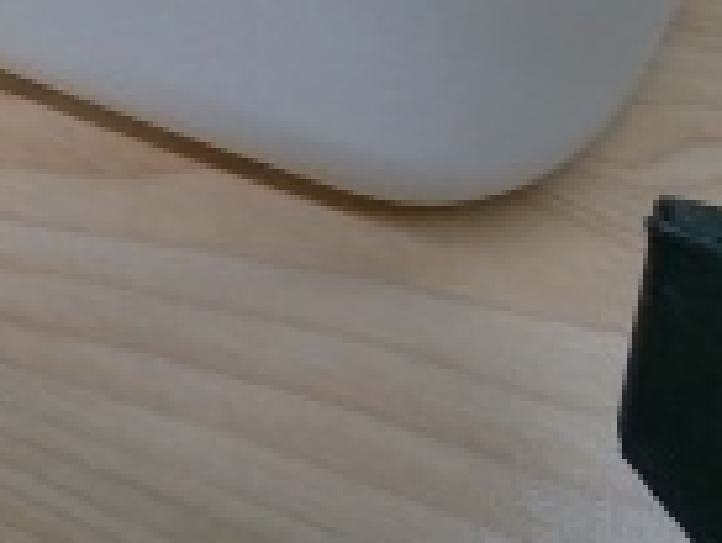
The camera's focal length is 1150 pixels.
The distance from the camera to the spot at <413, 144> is 16.4cm.
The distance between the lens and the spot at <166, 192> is 19.0cm.
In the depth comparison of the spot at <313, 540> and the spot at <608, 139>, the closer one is the spot at <313, 540>.
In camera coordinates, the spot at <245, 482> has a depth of 16.1cm.
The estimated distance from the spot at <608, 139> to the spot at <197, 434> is 8.4cm.
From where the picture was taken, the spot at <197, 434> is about 16.5cm away.
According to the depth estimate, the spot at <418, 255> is 18.3cm from the camera.
